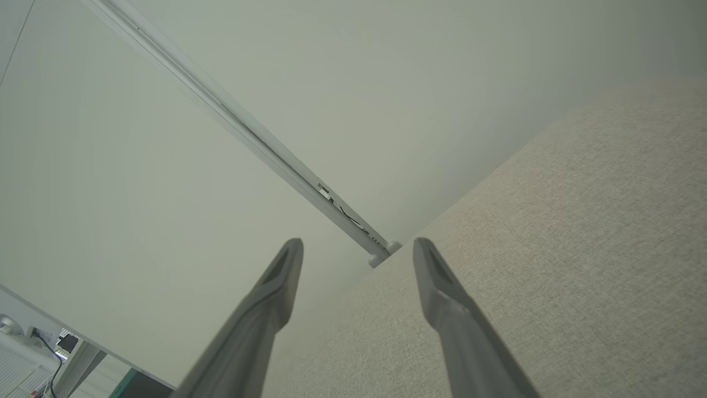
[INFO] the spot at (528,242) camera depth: 10.3 inches
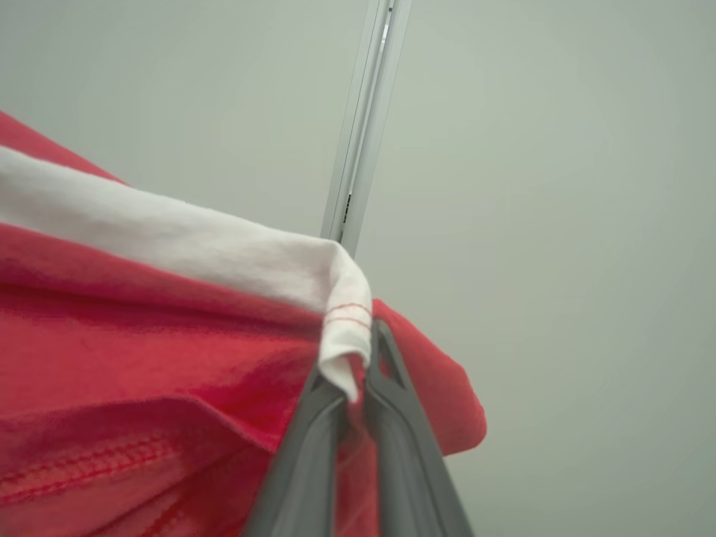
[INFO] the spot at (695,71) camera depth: 23.7 inches
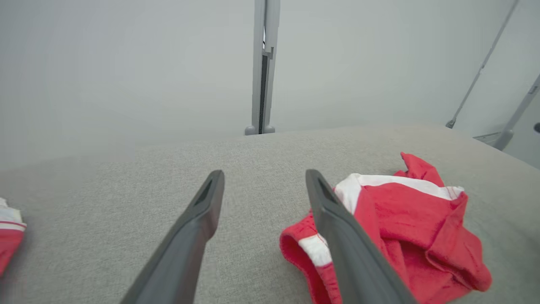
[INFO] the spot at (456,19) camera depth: 29.3 inches
